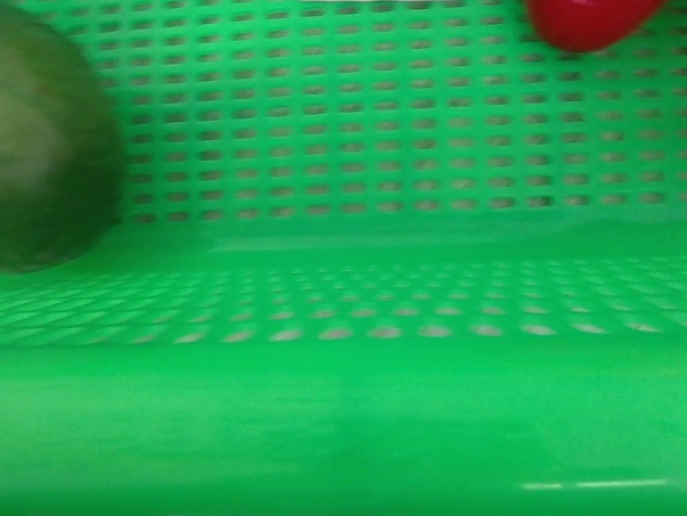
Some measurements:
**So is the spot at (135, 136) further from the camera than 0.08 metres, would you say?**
Yes.

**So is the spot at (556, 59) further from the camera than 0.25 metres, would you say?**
No.

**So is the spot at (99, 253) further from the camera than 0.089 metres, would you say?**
Yes.

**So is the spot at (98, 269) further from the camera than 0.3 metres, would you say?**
No.

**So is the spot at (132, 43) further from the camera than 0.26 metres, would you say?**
No.

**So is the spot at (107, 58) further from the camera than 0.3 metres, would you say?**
No.

